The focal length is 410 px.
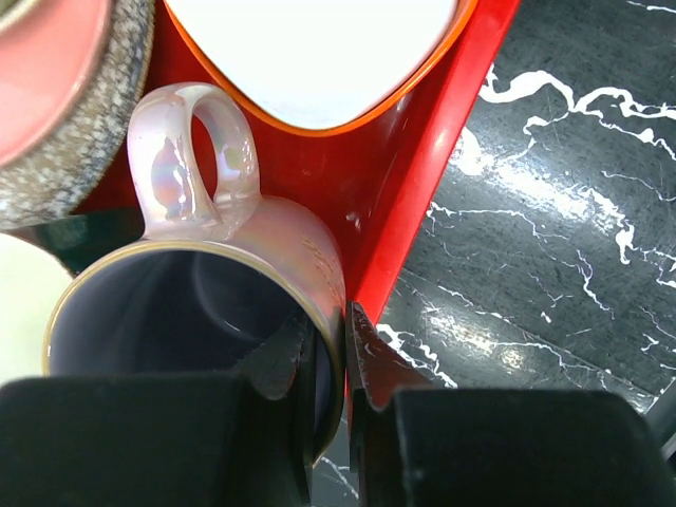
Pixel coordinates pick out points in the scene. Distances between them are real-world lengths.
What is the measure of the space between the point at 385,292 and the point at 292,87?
8.9 centimetres

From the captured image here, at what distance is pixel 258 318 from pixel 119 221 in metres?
0.089

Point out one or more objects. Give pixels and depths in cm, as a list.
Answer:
- mauve cup [211, 306]: 18.0 cm

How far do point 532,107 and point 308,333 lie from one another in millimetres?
188

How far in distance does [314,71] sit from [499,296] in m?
0.173

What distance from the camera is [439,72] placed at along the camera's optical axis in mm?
159

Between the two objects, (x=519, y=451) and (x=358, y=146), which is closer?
(x=519, y=451)

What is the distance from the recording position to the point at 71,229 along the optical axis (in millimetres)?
171

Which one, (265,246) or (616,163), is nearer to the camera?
(265,246)

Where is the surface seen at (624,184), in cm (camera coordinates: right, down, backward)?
(15.9, -4.1, -22.6)

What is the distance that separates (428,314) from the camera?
10.22 inches

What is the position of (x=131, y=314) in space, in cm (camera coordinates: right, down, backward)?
(-7.0, 1.9, -13.8)

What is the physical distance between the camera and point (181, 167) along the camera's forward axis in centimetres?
11.8

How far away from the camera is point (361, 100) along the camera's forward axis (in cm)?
15.6

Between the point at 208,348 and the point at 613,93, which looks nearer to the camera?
the point at 208,348

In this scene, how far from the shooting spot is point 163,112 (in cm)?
11.9

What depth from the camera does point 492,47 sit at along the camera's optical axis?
0.478ft

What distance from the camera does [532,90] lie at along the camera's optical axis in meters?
0.219
